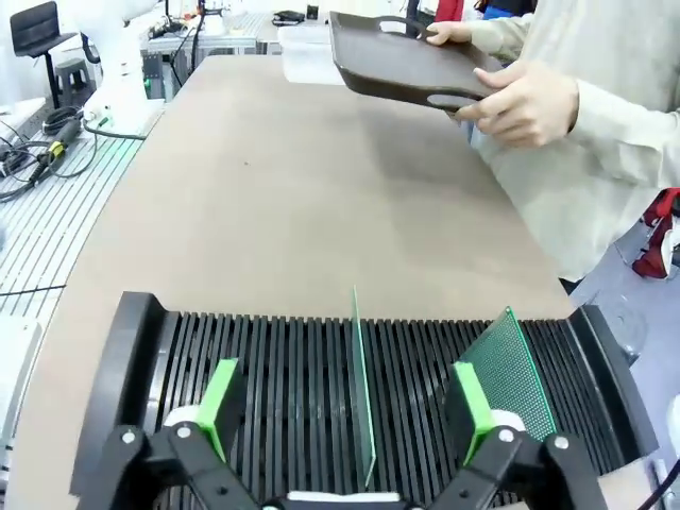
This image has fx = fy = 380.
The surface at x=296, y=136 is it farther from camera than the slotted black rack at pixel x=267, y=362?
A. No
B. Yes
B. Yes

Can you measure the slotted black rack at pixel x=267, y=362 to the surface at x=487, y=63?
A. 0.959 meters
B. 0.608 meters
B. 0.608 meters

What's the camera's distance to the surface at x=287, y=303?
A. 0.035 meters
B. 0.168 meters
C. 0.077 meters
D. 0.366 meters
D. 0.366 meters

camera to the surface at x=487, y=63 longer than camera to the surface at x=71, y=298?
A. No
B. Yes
B. Yes

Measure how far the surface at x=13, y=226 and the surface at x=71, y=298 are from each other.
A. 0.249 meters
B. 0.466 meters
B. 0.466 meters

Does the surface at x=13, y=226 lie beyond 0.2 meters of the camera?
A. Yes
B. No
A. Yes

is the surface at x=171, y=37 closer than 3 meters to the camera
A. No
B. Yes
B. Yes

